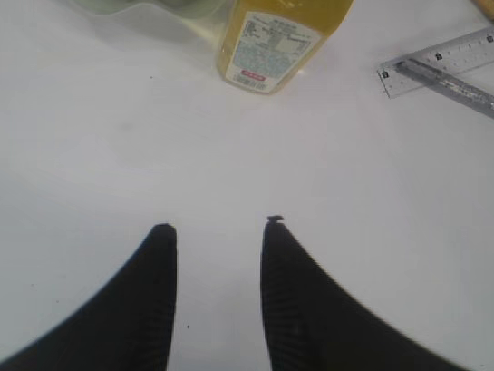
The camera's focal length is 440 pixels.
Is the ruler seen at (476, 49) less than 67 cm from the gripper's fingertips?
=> yes
